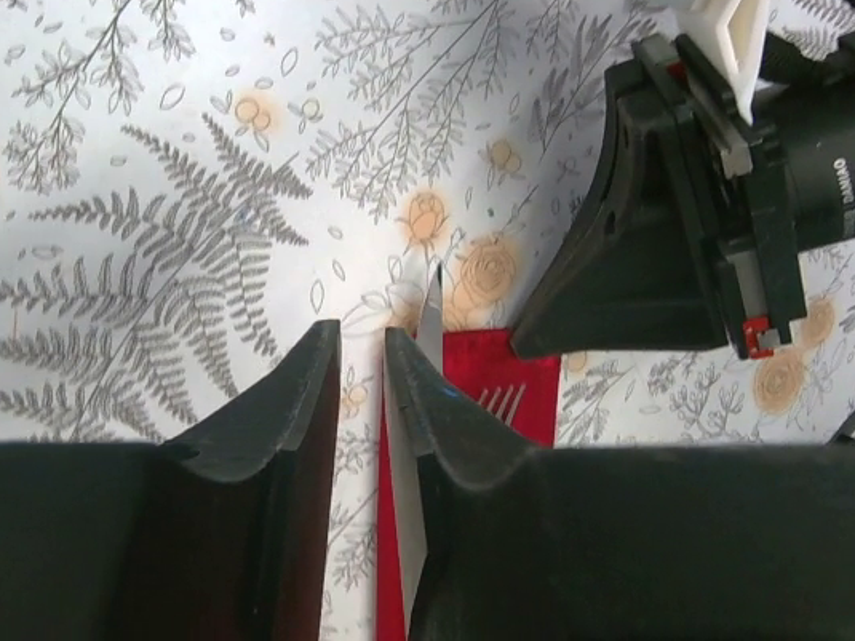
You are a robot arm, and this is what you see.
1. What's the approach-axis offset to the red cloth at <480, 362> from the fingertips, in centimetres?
~5.8 cm.
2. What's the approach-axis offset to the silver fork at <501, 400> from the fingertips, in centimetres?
~4.7 cm.
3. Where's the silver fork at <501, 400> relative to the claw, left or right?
Right.
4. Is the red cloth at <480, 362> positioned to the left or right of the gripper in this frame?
Right.
